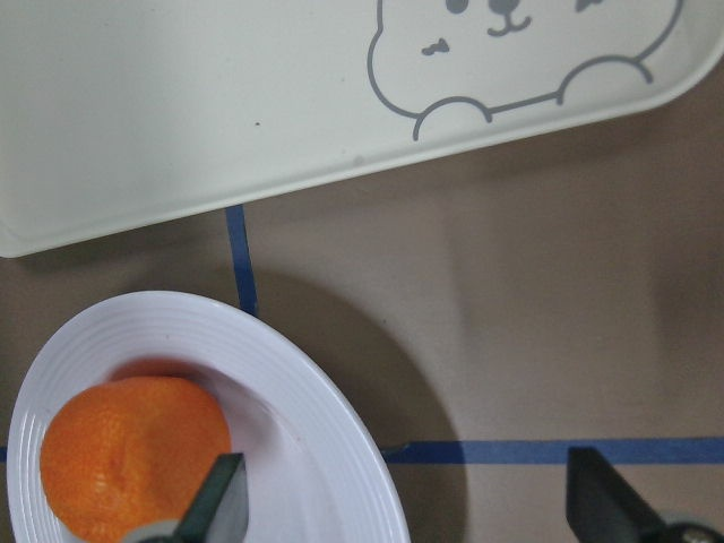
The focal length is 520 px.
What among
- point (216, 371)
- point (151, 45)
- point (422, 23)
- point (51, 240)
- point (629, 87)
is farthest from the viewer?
point (51, 240)

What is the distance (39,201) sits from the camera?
0.944 ft

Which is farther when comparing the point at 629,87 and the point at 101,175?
the point at 101,175

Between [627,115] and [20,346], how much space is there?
33.7 cm

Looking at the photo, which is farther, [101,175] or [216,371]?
[101,175]

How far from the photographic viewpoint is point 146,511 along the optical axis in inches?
7.92

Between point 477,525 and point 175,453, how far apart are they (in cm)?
12.8

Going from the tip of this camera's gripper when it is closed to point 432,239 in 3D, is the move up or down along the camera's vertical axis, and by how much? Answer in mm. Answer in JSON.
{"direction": "up", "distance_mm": 72}

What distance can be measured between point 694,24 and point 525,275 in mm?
102

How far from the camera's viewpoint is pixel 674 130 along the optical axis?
181 mm

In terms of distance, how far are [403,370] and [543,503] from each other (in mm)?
76

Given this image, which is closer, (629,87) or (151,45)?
(629,87)

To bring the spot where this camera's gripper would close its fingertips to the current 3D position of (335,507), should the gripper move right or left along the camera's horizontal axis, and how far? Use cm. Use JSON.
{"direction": "left", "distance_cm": 2.5}

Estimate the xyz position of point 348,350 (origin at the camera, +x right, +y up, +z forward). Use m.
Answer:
(-0.009, -0.037, 0.232)

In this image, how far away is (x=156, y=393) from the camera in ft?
0.74

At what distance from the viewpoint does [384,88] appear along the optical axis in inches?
8.45

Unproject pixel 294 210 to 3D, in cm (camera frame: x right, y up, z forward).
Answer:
(-3.3, 2.6, 23.6)

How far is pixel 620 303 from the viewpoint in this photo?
0.628ft

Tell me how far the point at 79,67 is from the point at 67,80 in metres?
0.01

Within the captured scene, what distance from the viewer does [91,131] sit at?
0.27 m

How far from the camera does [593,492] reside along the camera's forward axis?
128 mm

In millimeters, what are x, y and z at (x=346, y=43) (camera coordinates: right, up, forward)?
(-9, 94, 219)

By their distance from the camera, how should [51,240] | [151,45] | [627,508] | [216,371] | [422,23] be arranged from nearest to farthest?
[627,508] → [422,23] → [216,371] → [151,45] → [51,240]

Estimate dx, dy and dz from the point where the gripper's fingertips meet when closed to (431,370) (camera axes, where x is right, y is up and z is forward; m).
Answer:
(0.015, 0.017, 0.059)

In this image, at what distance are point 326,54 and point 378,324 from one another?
11.7 cm

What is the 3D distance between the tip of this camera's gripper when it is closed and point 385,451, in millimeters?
73

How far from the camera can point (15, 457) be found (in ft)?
0.89
